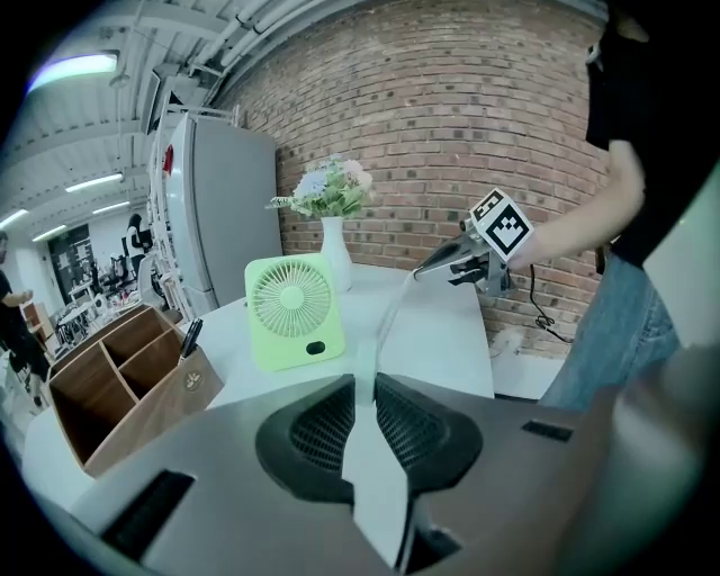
Prompt: Which of pixel column 257, row 331 and pixel column 381, row 219 is at the front, depth-wise?
Response: Pixel column 257, row 331 is closest.

Prompt: How far is pixel column 336, row 257 beyond pixel column 480, row 334 as seen from the camera? Measure in cm.
Response: It's 13.9 cm deeper.

Prompt: How far into the scene is pixel column 345, row 380, counting from the camera? Measure in cm.
Response: That's 9.8 cm.

Prompt: Quick one: depth of pixel column 396, row 164? Measure in cm.
Response: Approximately 64.4 cm.

Prompt: Is the separation between pixel column 348, row 419 and the camera under 6 cm? True or false?
Response: False.

